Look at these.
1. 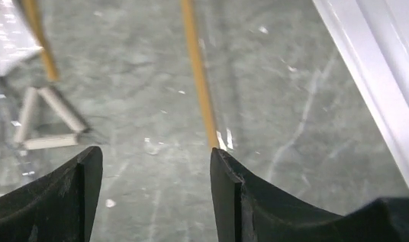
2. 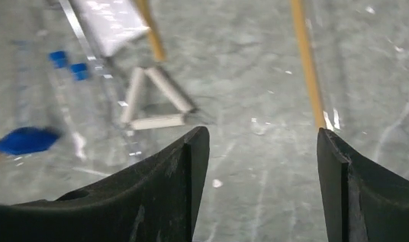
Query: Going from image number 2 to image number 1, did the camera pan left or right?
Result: right
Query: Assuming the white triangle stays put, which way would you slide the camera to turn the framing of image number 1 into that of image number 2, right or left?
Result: left
